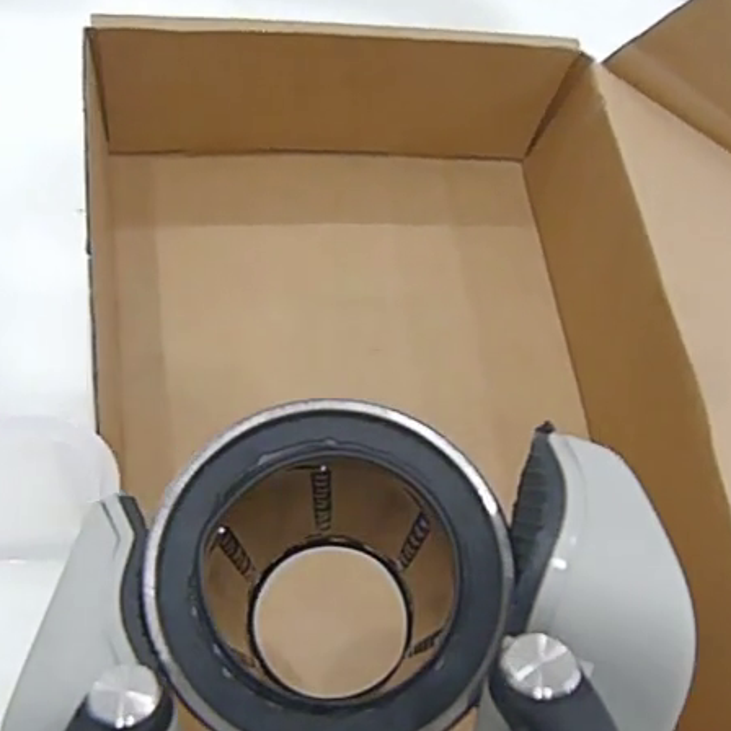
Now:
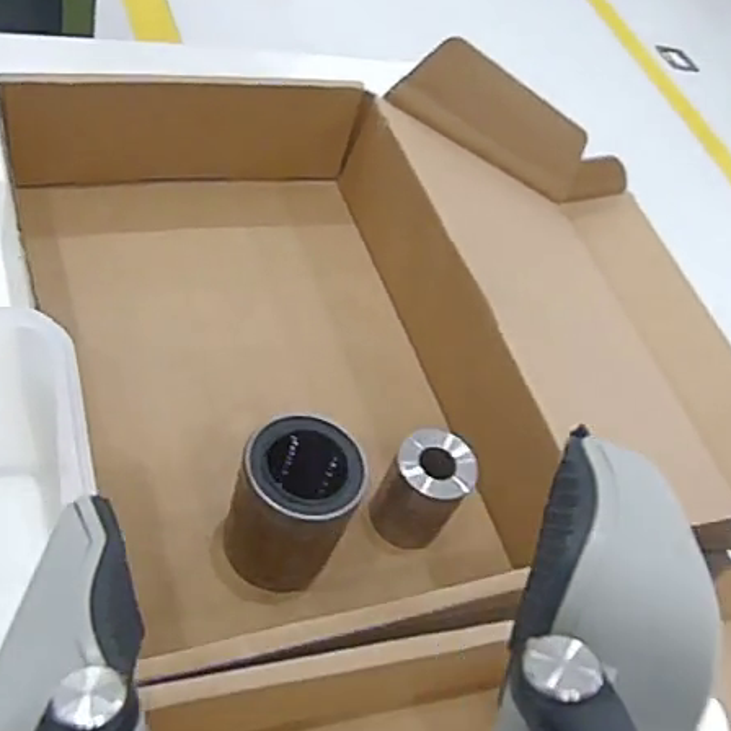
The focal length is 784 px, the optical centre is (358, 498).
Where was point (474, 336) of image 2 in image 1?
[671, 439]
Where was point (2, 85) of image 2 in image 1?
[96, 31]
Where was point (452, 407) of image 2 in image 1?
hidden
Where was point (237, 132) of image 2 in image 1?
[399, 98]
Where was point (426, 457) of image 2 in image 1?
hidden
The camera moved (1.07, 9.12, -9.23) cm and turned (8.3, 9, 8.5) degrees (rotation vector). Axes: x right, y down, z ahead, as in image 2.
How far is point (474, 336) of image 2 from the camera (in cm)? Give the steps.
Same point in image 1: (671, 439)
Lens distortion: small
Corrected for the turn = (671, 439) rotated by (-8.3, -9, -8.5) degrees = (532, 518)
Shift in y = 518 - 336 = 182 px
Pixels from centre = 518 - 498 = 20 px
Depth = (focal length * move down - pixels from centre * move ahead) / shift = (784 * 9.12 - 20 * (-9.23)) / 182 = (7150.08 - (-184.6)) / 182 = 7334.68 / 182 = 40.3 cm
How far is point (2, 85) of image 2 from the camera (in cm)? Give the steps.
Same point in image 1: (96, 31)
Lens distortion: too large to triangulate
Depth: about 38.6 cm
